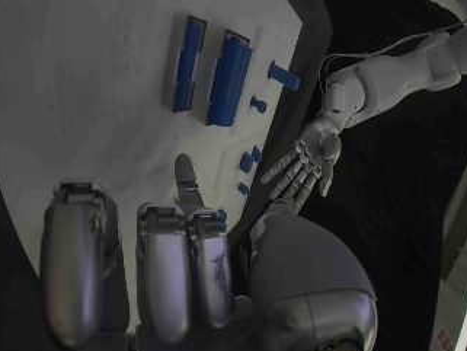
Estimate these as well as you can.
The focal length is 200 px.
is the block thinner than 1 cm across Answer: no
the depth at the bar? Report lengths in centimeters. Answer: 13.2 cm
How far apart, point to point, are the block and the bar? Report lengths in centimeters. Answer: 4.2 cm
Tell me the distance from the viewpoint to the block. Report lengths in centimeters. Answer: 16.0 cm
